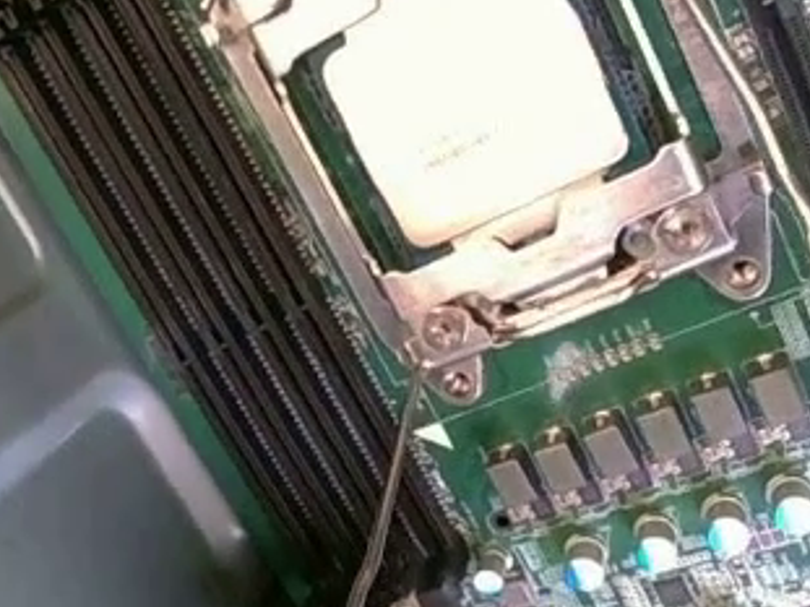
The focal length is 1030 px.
(1) Let's figure out how wide the cpu is. [cm] Just the number.
Solution: 4.2
(2) The thin lever seen at (x=378, y=537) from the cpu seen at (x=477, y=97), distance in cm? Just the number.
Solution: 9.0
(3) What's the depth of the cpu in this frame in cm? Just the number.
Solution: 17.2
(4) What is the depth value of the thin lever in cm? Just the number.
Solution: 21.3
